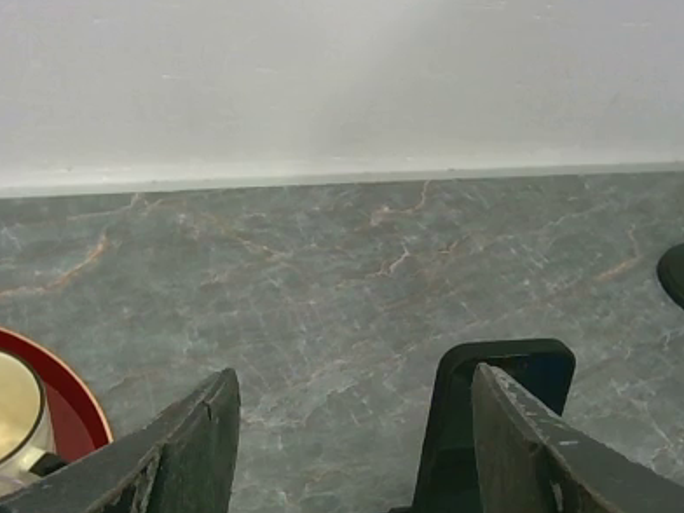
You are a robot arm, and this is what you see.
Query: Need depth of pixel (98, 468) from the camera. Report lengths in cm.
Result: 9.1 centimetres
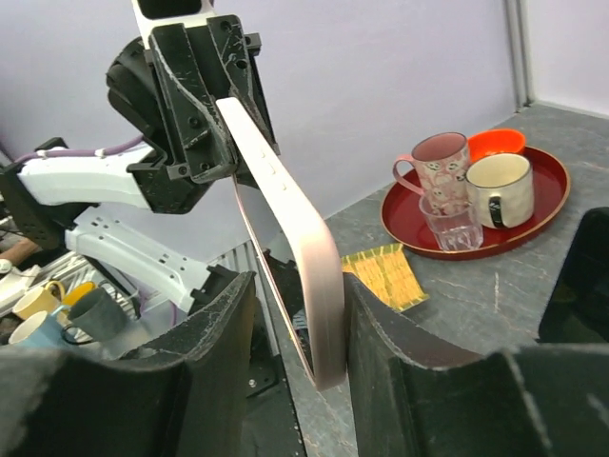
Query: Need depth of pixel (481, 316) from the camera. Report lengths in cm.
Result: 47.7 centimetres
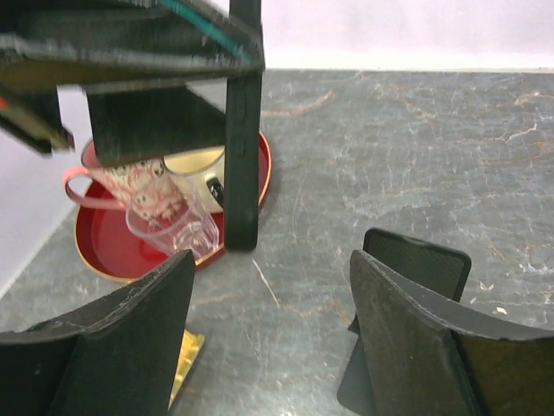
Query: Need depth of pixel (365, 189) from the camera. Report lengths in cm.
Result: 43.1 centimetres
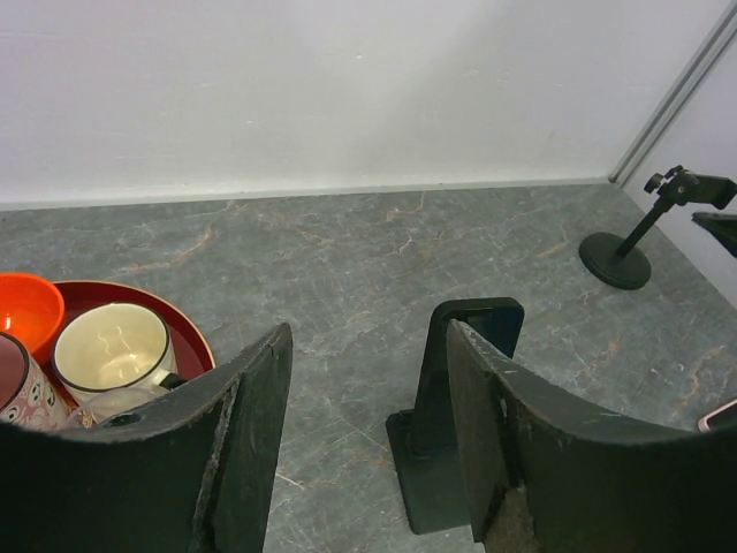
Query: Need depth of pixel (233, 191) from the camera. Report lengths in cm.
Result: 66.0 centimetres
